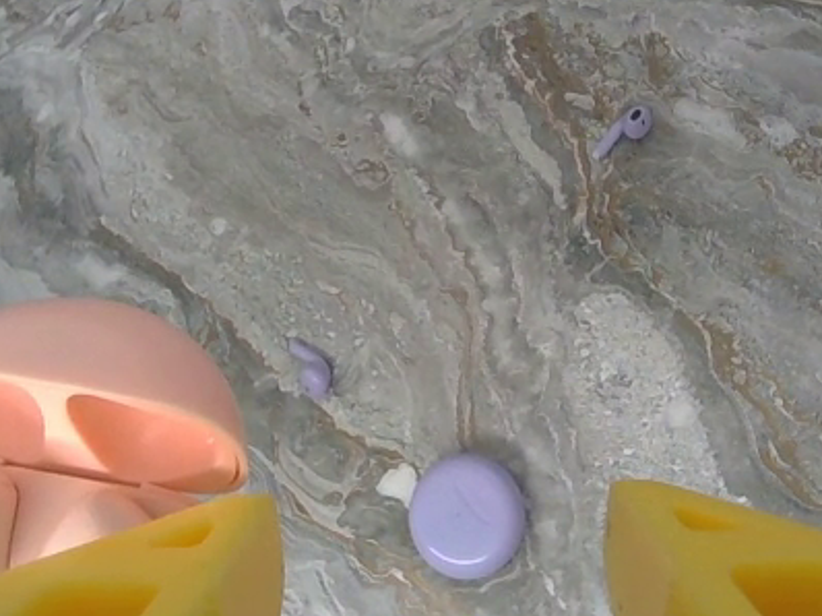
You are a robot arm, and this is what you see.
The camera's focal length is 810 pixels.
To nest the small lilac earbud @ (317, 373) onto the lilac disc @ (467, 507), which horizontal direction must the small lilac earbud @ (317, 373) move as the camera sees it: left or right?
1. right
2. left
1.
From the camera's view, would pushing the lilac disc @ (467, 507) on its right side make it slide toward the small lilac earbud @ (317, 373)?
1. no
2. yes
2.
